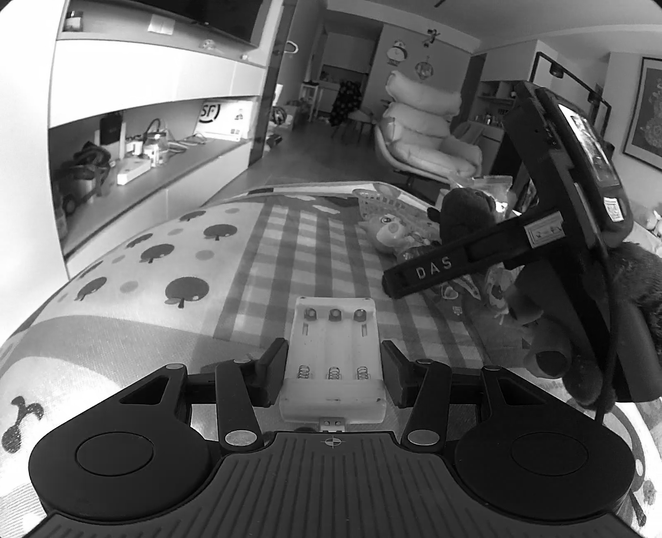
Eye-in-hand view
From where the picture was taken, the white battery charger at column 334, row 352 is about 137 millimetres away.
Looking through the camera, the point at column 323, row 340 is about 143 millimetres away.
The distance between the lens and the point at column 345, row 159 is 2974 millimetres.
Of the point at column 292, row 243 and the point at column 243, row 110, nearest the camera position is the point at column 292, row 243.
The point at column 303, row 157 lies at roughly 2689 millimetres from the camera.
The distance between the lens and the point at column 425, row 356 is 192 millimetres.
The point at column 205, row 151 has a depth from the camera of 1407 millimetres.
